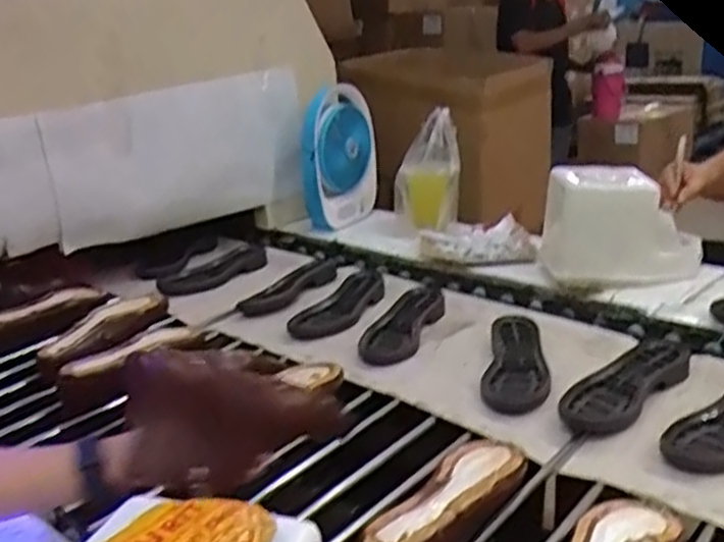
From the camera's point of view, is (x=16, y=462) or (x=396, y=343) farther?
(x=396, y=343)

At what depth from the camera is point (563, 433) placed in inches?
36.95

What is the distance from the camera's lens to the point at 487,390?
104.4 centimetres

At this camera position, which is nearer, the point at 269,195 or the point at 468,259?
the point at 468,259

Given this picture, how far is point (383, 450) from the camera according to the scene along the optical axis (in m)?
0.952

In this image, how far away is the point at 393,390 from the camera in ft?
3.563

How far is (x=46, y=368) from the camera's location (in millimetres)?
1228

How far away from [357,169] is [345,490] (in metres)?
1.105

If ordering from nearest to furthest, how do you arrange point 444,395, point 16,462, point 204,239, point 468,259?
point 16,462 → point 444,395 → point 468,259 → point 204,239

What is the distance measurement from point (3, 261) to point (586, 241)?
40.18 inches

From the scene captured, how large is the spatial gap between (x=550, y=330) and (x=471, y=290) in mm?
259

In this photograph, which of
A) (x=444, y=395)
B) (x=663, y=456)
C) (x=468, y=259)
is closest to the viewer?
(x=663, y=456)

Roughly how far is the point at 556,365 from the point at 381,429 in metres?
0.270

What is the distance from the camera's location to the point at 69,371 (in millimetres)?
1101

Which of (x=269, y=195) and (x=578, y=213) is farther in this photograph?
(x=269, y=195)

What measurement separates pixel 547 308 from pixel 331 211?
64.4 centimetres

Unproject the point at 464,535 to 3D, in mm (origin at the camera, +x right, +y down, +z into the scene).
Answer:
(100, 258, 755)

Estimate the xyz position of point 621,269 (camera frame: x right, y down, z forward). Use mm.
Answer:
(427, -3, 1274)

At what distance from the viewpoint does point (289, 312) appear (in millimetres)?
1419

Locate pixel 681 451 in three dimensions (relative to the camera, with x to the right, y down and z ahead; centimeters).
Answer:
(36.3, 20.5, 87.8)

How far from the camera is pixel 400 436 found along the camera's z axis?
0.977 meters

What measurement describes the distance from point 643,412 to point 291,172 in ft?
3.464

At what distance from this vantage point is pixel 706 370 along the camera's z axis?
1051 millimetres
